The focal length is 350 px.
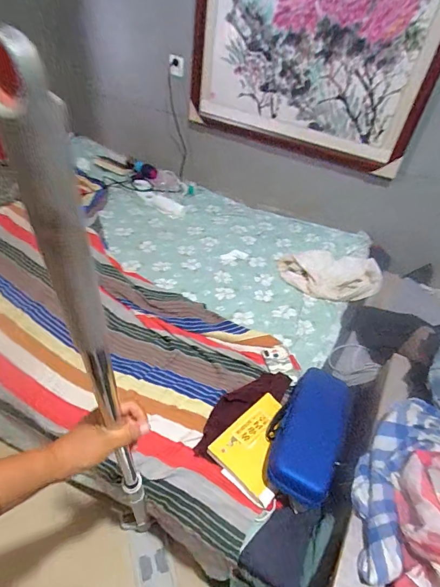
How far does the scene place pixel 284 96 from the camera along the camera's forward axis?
5.633 ft

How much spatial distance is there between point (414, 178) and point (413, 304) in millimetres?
631

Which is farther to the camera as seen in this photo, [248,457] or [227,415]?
[227,415]

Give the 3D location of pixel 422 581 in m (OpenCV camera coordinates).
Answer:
(0.316, 0.449, 0.548)

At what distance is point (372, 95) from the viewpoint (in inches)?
61.65

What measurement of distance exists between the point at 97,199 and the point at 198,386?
1367mm

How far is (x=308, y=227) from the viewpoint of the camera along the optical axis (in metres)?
1.905

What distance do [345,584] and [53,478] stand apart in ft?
1.674

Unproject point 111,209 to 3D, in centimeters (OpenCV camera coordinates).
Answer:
(-58.0, -45.0, 188.3)

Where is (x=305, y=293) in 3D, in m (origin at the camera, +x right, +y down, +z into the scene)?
(0.349, 0.001, 1.441)

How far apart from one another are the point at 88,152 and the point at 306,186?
1.339 m

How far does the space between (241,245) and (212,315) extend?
1.980 ft

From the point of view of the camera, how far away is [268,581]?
0.724 m

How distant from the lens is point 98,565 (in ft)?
3.622

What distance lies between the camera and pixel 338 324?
1316mm

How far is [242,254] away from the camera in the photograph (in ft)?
5.627

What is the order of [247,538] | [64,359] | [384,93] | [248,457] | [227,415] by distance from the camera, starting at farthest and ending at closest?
[384,93] → [64,359] → [227,415] → [248,457] → [247,538]

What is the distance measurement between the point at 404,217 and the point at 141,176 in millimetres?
1470

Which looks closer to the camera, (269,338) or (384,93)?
(269,338)

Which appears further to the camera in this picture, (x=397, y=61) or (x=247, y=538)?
(x=397, y=61)

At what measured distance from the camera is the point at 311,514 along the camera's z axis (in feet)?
2.572

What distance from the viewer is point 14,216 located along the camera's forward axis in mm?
1736

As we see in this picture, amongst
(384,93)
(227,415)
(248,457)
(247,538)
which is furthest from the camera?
(384,93)
